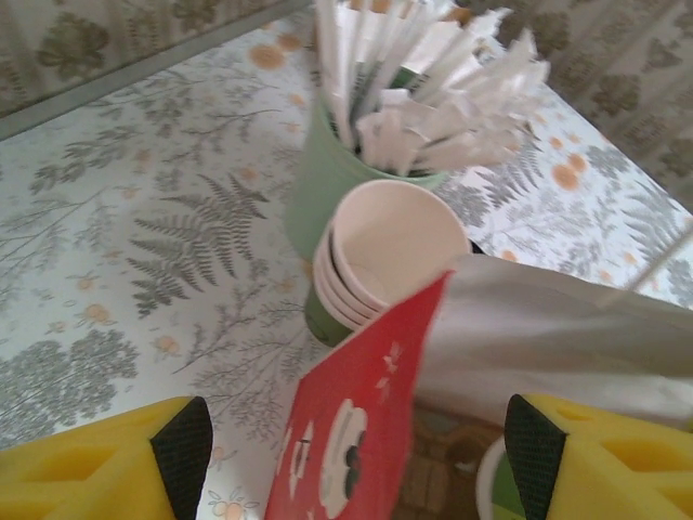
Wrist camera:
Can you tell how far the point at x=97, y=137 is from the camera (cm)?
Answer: Its depth is about 38.9 cm.
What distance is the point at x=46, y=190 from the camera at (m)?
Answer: It's roughly 0.356 m from the lens.
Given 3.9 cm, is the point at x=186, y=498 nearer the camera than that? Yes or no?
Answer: No.
